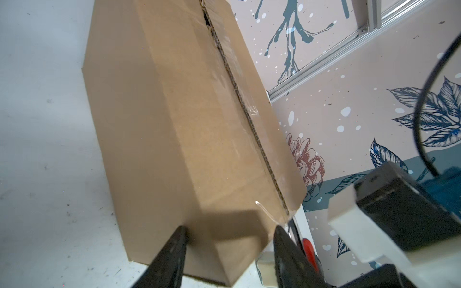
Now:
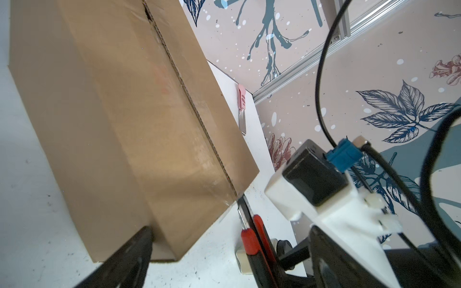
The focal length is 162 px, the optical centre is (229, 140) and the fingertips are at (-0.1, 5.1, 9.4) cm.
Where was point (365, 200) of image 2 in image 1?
out of view
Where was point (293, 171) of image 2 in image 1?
[376, 203]
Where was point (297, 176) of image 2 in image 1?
[380, 211]
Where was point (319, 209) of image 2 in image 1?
[413, 258]
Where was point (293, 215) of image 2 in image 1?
[369, 257]
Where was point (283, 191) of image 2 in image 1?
[357, 225]
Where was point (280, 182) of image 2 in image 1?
[353, 213]
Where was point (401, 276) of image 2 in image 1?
out of view
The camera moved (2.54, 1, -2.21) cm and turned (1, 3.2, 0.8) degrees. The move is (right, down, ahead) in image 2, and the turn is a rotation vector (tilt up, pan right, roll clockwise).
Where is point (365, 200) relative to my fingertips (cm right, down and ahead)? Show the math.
In image 1: out of view, so can't triangulate
Depth by eye ≈ 10.3 cm
Right of the camera ≈ 8.7 cm
Down from the camera ≈ 3.6 cm
From the fingertips = (right, down, depth) - fingertips = (8.7, 3.6, 10.3) - (-0.1, 5.1, 9.4) = (8.8, -1.5, 0.9) cm
If I closed now, would that point be between the fingertips? no
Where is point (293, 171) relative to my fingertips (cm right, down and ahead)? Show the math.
In image 1: (376, 203)
Lens distortion: small
Corrected for the turn = (376, 203) rotated by (-1, -3.2, -0.8) degrees = (362, 201)
Disparity in x = 362 - 293 = 69 px
Pixels from centre = 362 - 229 = 133 px
Depth = (focal length * move right - pixels from centre * move ahead) / disparity = (162 * 2.54 - 133 * (-2.21)) / 69 = (411.48 - (-293.93)) / 69 = 705.41 / 69 = 10.2 cm
Right of the camera ≈ 4.0 cm
Down from the camera ≈ 1.8 cm
From the fingertips = (right, down, depth) - fingertips = (4.0, 1.8, 10.2) - (-0.1, 5.1, 9.4) = (4.1, -3.3, 0.8) cm
If I closed now, would that point be between the fingertips? no
